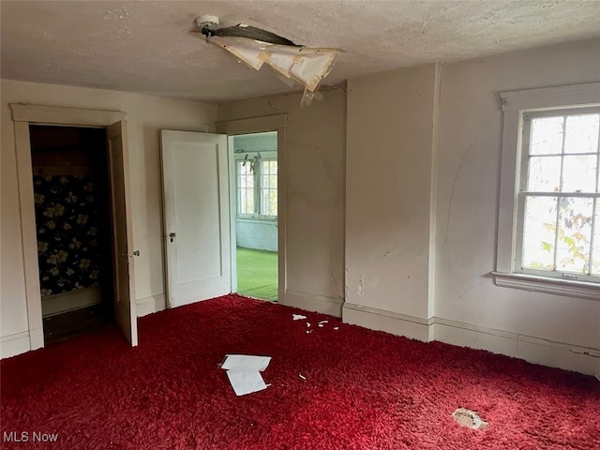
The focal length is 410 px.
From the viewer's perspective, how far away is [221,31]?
7.92ft

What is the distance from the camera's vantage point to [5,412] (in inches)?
104

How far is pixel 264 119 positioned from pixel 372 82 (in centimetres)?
145

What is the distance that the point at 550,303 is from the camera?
122 inches

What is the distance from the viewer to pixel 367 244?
12.9ft

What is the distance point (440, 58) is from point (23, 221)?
378 cm

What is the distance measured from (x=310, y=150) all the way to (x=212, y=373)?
244 cm

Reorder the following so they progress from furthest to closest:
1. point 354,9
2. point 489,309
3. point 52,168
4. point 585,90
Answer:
1. point 52,168
2. point 489,309
3. point 585,90
4. point 354,9

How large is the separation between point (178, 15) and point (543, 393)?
3.29 metres

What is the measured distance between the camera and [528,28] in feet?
8.36

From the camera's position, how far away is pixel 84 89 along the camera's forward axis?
13.1ft

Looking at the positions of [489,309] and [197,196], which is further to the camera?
[197,196]

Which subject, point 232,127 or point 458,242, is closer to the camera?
point 458,242

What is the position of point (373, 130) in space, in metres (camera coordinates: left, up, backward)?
(-0.68, 0.87, -3.78)

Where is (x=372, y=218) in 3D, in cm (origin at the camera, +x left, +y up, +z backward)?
(-68, 6, -386)

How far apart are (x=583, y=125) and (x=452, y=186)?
987mm

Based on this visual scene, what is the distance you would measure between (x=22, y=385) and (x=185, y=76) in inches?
109

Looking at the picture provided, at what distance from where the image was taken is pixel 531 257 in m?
3.23

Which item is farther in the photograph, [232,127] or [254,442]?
[232,127]

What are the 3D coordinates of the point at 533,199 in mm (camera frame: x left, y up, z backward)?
(-1806, 199, -3166)

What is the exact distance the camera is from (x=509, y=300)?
3270 millimetres

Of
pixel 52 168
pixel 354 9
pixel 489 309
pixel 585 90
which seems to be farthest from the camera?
pixel 52 168

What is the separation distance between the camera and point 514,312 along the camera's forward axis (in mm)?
3256
